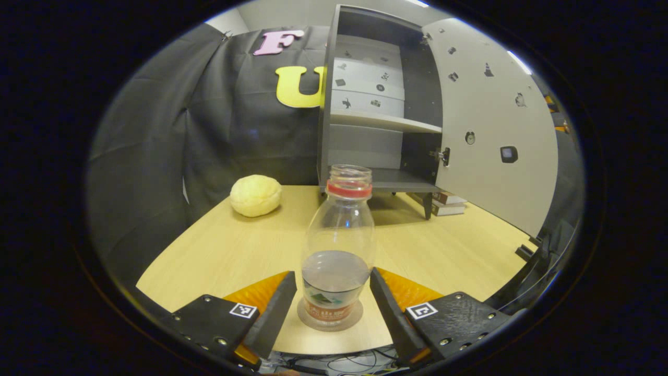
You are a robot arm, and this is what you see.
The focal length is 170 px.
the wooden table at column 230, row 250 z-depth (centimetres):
30.9
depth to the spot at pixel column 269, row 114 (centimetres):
68.9
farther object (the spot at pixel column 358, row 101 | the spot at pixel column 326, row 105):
spot at pixel column 358, row 101
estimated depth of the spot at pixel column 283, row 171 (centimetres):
80.9
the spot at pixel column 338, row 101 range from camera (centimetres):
61.0
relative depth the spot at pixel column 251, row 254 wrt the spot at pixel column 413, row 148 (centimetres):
-27.0
